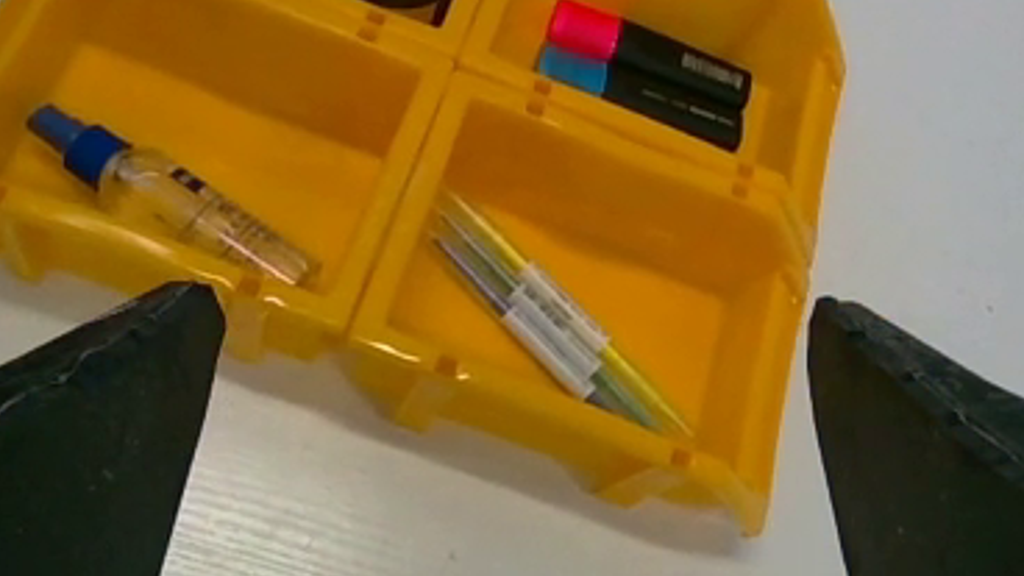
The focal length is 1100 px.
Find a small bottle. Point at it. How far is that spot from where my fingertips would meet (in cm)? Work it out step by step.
Where the fingertips would meet: at (506, 313), depth ≈ 14.9 cm
Small bottle: at (140, 182), depth ≈ 41.9 cm
Ahead = object depth - fingertip depth = 41.9 - 14.9 = 27.0 cm
Right of the fingertips ≈ -15.2 cm
Down from the fingertips ≈ -2.0 cm
Distance = √(ahead² + right² + down²) = √(27.0² + (-15.2)² + (-2.0)²) = 31.0 cm
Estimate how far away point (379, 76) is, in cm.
42.8
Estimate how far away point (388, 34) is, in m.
0.42
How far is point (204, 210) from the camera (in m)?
0.42
